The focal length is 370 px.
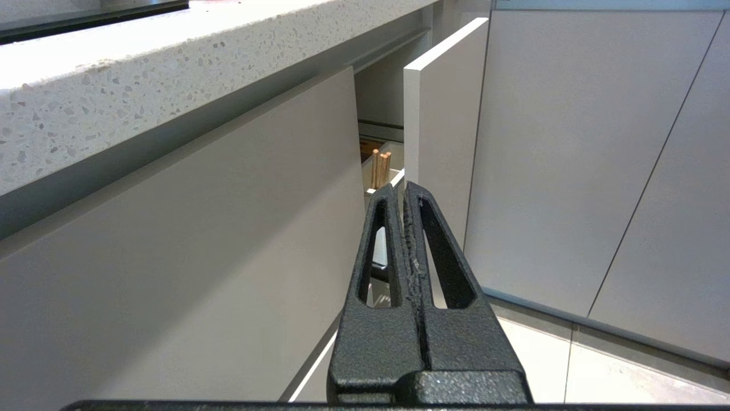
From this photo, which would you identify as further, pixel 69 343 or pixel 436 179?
pixel 436 179

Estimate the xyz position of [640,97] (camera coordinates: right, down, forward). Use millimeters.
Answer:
(452, -185, 594)

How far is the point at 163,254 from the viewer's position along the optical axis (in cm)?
26.7

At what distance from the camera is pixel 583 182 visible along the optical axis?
28.07 inches

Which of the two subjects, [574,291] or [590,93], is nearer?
[590,93]

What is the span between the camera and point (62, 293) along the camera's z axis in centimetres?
21.2

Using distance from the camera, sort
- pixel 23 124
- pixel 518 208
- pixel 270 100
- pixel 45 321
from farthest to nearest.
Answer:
pixel 518 208, pixel 270 100, pixel 45 321, pixel 23 124

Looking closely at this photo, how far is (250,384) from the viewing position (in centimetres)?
40.3

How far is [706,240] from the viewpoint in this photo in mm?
672

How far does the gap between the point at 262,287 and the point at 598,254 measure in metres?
0.738

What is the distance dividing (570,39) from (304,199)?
1.683 feet

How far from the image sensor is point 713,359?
811 mm

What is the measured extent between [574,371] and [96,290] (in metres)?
0.990

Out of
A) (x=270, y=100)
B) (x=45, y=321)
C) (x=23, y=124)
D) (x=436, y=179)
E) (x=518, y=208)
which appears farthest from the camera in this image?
(x=518, y=208)

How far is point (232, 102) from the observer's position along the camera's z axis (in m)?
0.295

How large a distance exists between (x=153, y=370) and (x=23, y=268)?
13.3 cm

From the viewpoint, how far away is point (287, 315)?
0.431 meters

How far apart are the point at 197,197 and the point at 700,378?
112.8 centimetres

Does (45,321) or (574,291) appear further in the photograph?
(574,291)

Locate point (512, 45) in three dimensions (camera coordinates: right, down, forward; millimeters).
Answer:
(257, -286, 630)

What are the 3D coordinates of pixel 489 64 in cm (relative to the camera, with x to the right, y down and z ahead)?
(22.6, -26.6, 66.4)

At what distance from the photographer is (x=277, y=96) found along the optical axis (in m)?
0.334

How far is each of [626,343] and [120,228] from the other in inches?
42.92
